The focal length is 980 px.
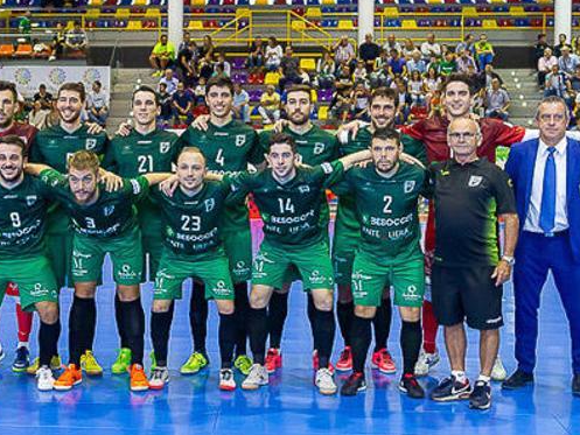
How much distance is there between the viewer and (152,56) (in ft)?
78.1

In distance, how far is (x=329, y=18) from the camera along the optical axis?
28.1 metres

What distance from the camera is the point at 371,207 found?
236 inches

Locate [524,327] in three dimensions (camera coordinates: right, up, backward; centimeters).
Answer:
(148, -69, -633)

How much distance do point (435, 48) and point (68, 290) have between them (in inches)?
627

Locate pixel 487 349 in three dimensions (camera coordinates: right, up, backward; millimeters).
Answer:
(1181, -793, -5995)

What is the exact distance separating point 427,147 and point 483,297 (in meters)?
1.22

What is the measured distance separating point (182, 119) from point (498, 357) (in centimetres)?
1437

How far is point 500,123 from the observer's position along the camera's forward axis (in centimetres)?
652

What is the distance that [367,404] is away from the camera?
588 centimetres

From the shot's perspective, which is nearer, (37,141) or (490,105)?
(37,141)

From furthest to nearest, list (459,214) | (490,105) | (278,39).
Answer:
(278,39)
(490,105)
(459,214)

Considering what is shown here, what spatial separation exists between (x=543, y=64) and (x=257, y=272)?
736 inches

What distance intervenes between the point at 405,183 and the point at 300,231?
0.72m

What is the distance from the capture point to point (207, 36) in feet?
79.2

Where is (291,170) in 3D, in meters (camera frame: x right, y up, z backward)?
(0.01, 0.28, -5.93)

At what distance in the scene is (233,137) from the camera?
255 inches

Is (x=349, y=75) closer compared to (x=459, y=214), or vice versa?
(x=459, y=214)

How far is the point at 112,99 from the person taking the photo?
2283cm

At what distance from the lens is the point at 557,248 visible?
618 centimetres

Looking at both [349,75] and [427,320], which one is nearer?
[427,320]

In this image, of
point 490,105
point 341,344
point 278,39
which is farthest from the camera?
point 278,39

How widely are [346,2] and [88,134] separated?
76.9 feet
